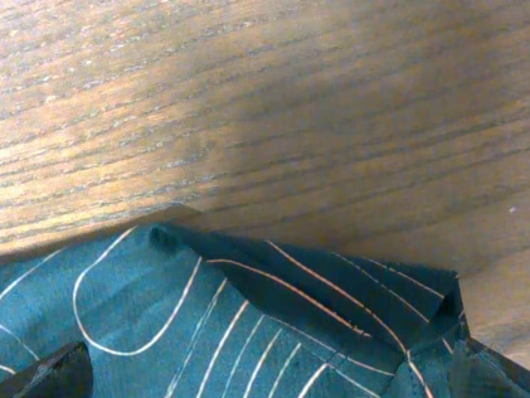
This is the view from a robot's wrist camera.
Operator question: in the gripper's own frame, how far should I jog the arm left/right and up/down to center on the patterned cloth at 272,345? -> Right by 0.2 centimetres / down by 2.4 centimetres
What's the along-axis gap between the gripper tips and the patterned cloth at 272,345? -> 3.8 centimetres
